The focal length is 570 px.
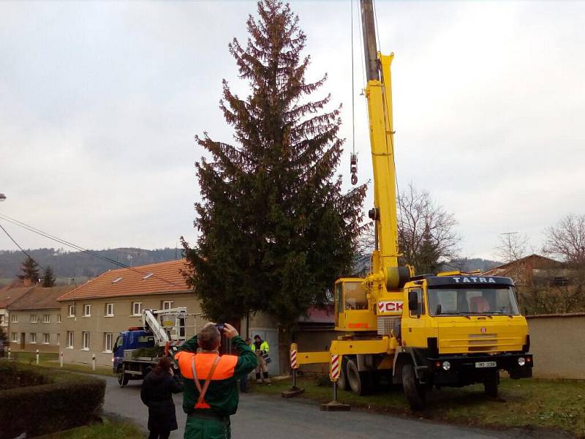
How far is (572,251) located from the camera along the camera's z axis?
36.7m

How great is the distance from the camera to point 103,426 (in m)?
10.7

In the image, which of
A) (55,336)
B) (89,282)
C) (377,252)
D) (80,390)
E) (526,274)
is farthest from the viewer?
(55,336)

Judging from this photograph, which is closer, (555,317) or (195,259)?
(555,317)

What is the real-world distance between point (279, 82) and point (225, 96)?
216 cm

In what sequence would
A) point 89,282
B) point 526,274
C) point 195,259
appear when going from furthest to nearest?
point 89,282 > point 526,274 > point 195,259

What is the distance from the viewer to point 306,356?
588 inches

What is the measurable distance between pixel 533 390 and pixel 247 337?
1321 centimetres

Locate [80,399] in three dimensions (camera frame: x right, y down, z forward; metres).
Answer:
(-3.96, 3.36, 10.62)

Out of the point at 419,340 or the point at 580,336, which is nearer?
the point at 419,340

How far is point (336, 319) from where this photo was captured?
15.9 m

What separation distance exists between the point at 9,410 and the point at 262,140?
1392 centimetres

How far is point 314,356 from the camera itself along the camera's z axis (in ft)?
49.3

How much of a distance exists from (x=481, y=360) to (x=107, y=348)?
30.8 meters

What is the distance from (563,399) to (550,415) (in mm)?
1678

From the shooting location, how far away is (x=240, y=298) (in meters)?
21.0

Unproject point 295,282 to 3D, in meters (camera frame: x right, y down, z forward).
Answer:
(0.11, 2.12, 19.33)

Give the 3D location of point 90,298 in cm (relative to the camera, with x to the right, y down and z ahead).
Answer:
(-1378, 536, 3878)

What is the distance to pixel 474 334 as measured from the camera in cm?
1137

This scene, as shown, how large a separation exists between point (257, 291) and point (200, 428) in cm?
1576

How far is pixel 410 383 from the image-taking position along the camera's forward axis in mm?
11906

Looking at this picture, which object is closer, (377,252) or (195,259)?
(377,252)

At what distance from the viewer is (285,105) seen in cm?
2156
